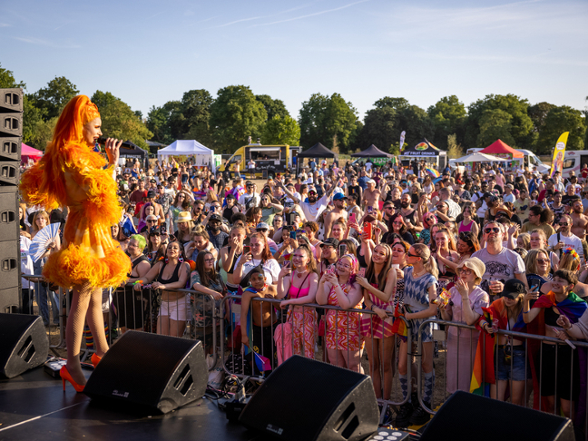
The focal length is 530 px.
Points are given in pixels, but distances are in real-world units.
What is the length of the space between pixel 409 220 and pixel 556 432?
6.46 m

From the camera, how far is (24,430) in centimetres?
318

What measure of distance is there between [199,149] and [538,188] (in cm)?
1945

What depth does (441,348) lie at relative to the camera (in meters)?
6.41

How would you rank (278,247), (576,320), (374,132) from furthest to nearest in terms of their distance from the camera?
(374,132)
(278,247)
(576,320)

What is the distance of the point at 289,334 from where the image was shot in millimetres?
4976

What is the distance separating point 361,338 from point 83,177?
2694 millimetres

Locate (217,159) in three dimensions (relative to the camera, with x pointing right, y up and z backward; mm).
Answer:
(-5356, 4279, -36910)

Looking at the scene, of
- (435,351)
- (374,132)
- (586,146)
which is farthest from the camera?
(374,132)

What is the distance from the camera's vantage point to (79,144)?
3.50m

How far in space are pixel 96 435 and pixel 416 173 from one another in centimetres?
2985

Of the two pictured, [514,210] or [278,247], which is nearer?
[278,247]

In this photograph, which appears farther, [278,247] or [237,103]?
[237,103]

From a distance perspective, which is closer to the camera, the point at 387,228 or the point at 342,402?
the point at 342,402

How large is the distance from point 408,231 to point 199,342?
4.98 metres

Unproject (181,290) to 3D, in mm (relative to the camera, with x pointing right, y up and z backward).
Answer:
(-1106, -688, -5170)

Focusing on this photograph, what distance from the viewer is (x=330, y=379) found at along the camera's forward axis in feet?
10.1

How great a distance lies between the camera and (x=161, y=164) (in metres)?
31.8

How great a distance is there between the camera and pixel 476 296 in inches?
172

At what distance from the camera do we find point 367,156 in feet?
125

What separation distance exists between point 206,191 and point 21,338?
1131 centimetres

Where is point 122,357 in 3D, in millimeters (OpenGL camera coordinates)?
(-1179, -947, -3639)

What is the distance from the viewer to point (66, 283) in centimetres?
351
